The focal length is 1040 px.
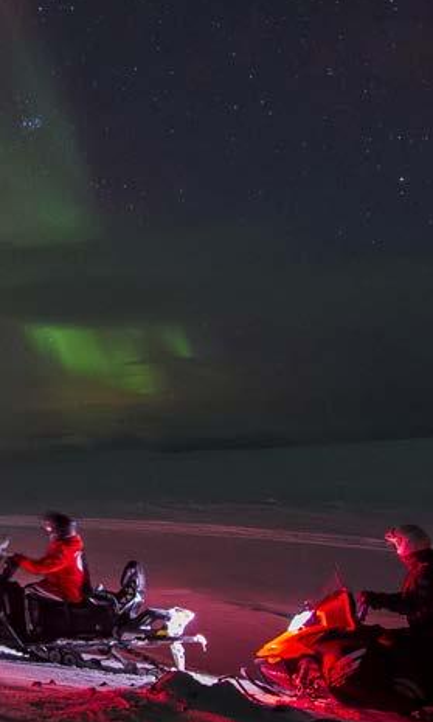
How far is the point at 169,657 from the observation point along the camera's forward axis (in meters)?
9.39

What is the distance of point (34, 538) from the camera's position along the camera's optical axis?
804 inches

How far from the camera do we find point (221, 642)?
9.96 meters

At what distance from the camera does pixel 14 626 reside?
8.53m

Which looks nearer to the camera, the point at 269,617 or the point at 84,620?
the point at 84,620

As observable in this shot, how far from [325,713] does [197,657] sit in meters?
3.12

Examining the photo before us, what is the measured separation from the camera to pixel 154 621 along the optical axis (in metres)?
8.59

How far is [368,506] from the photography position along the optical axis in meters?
26.6

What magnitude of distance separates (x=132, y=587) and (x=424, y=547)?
2953 mm

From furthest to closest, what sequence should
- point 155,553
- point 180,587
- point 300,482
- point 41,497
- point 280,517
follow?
1. point 300,482
2. point 41,497
3. point 280,517
4. point 155,553
5. point 180,587

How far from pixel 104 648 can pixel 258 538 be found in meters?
11.5

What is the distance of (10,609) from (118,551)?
9.65m

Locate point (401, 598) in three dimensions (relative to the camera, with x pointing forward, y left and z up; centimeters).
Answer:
(655, -115, -148)

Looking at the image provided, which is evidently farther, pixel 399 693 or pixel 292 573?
pixel 292 573

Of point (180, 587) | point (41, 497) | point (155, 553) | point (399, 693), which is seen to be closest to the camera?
point (399, 693)

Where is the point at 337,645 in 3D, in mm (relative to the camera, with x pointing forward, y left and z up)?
(6664, -766, -1796)

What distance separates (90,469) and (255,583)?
46.7m

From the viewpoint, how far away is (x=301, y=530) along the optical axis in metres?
21.2

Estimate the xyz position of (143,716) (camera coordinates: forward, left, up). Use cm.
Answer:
(510, 35, -170)

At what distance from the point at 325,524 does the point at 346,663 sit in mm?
16056

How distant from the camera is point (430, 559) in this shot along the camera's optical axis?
6.59 metres

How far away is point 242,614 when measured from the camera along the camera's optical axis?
11.6 m

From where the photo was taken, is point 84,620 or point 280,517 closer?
point 84,620
